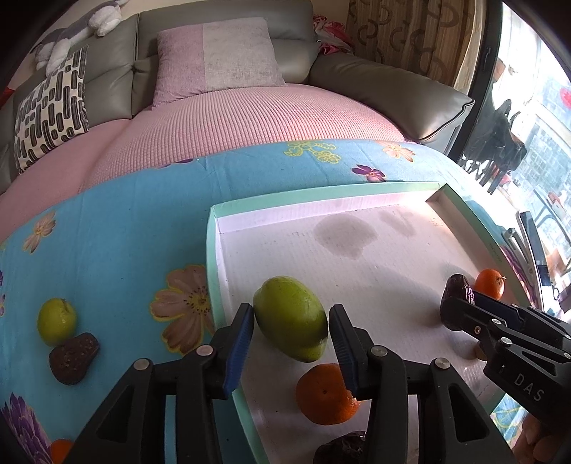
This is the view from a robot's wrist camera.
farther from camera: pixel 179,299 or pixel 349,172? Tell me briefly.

That would be pixel 349,172.

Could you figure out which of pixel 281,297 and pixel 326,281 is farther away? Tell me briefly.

It's pixel 326,281.

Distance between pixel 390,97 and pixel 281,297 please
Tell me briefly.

It comes to 63.6 centimeters.

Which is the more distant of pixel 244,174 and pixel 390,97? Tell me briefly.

That's pixel 390,97.

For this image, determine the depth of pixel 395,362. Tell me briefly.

6.6 centimeters, roughly.

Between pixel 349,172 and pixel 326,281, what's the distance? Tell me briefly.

I get 16.4 centimeters.

